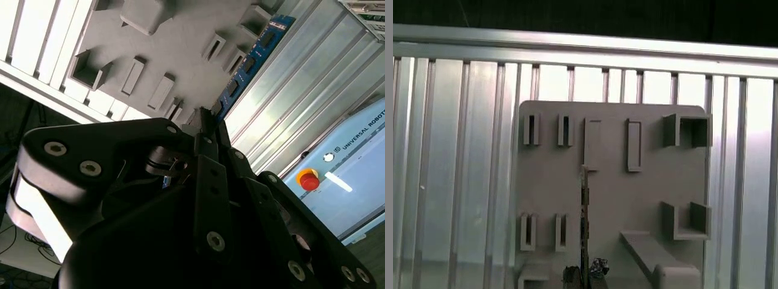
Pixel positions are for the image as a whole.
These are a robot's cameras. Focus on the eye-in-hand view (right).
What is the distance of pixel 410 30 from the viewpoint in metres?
0.357

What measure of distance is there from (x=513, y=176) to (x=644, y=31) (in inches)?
37.97

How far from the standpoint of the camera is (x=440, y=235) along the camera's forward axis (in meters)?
0.356

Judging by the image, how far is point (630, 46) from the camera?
378 millimetres

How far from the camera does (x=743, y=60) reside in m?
0.390

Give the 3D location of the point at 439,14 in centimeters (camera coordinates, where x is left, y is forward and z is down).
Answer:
(51.2, 111.7, -45.6)

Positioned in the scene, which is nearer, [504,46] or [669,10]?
[504,46]

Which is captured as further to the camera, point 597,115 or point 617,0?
point 617,0

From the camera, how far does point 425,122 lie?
1.172ft

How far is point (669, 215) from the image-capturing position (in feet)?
1.137

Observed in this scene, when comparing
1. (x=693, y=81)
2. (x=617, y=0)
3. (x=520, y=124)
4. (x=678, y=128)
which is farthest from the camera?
(x=617, y=0)

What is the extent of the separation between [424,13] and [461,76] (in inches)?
37.13

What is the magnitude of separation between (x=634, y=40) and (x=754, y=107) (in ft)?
0.513

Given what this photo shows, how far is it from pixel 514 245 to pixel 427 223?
10.0 cm

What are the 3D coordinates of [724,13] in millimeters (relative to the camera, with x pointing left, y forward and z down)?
(-493, 1207, -467)

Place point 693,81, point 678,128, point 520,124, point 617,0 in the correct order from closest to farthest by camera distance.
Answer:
point 678,128
point 520,124
point 693,81
point 617,0

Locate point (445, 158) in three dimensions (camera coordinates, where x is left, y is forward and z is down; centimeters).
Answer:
(15.6, 35.8, 1.5)

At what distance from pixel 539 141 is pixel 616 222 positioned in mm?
124

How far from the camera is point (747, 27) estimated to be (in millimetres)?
1213

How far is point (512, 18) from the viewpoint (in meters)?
1.139

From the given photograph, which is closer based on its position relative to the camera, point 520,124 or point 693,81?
point 520,124

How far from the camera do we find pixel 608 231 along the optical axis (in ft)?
1.203

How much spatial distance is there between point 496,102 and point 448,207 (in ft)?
0.419
